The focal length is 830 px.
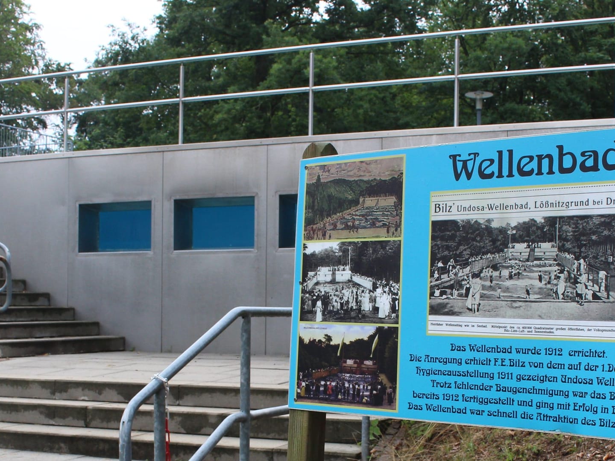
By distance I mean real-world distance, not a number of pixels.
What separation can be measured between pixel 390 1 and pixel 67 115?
16334 mm

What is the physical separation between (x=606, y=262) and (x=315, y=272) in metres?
1.37

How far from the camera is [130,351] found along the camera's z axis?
10.8 metres

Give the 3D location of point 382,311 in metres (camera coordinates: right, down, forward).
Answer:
(0.33, 0.37, 3.73)

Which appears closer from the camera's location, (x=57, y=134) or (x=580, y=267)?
(x=580, y=267)

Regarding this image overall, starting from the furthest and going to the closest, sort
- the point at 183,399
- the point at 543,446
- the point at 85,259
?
the point at 85,259
the point at 183,399
the point at 543,446

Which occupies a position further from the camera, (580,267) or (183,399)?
(183,399)

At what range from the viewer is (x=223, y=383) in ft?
23.0

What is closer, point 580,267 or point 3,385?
point 580,267

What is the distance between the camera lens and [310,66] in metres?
10.1

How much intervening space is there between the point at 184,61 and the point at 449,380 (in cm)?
831

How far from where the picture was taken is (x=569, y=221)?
323cm

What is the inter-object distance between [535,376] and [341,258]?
1.09 meters

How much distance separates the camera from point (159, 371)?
27.0 feet

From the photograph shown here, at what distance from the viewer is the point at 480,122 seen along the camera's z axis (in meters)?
18.6

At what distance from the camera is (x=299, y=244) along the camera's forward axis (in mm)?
4070

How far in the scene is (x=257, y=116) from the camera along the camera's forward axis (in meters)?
21.3

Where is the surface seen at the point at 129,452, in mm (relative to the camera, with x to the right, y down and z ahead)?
(-753, 939, 3511)

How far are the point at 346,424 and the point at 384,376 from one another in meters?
2.43

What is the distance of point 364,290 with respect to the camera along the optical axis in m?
3.82

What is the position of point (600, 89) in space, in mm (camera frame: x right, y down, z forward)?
(7763, -3738, 22113)

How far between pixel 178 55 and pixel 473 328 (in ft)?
80.2

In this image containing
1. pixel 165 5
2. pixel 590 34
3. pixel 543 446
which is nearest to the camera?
pixel 543 446
